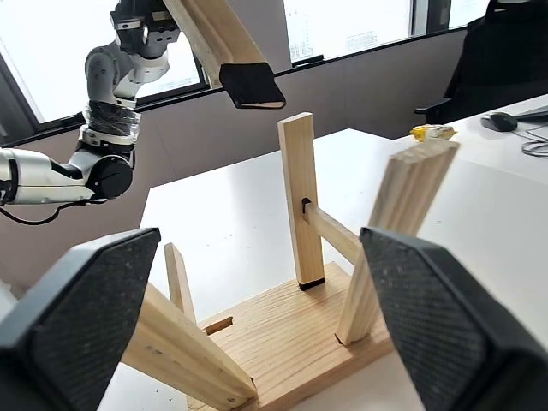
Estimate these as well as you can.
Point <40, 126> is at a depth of 1.192 m.
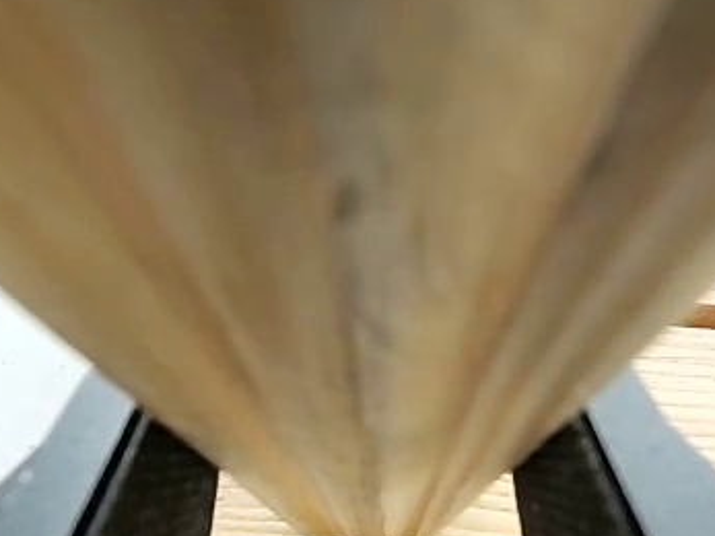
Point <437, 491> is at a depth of 0.084 m.
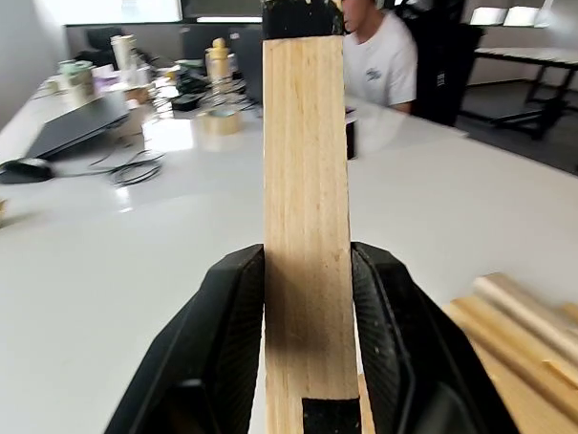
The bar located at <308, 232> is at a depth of 0.090 m.
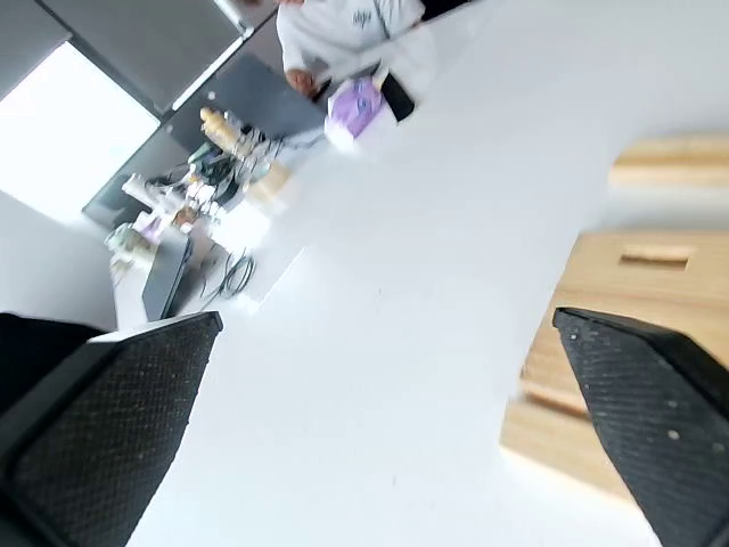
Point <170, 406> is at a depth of 0.075 m.
